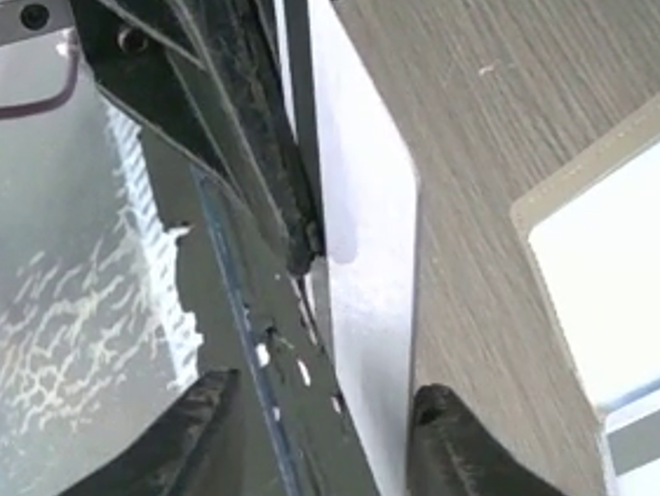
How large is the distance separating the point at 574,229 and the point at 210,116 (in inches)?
5.94

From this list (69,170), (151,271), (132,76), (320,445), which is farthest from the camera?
(69,170)

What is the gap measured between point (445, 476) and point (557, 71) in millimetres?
259

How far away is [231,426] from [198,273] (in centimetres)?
39.4

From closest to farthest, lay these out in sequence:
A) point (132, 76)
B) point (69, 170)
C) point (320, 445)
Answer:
point (132, 76)
point (320, 445)
point (69, 170)

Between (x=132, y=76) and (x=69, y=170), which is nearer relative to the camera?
(x=132, y=76)

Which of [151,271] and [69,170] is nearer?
[151,271]

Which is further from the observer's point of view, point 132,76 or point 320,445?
point 320,445

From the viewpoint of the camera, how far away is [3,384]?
0.725 metres

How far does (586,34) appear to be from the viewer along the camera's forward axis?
33.3cm

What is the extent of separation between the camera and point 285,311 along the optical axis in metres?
0.452

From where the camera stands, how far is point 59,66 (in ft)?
2.283

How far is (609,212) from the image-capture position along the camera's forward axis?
29.1 centimetres

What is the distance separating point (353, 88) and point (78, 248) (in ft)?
1.732

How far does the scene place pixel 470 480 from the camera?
0.333 feet

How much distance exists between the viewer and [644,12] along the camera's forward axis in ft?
1.035

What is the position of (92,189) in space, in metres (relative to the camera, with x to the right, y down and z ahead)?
(-0.146, -0.036, 0.631)

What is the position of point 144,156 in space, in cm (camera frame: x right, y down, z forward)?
(-10.5, -5.1, 57.8)

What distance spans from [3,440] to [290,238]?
2.013ft

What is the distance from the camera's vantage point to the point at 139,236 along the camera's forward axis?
1.874 feet

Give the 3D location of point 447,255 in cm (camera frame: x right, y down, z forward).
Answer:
(4.3, 0.3, 37.6)

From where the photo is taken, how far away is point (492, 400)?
0.349 m

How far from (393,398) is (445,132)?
10.25 inches
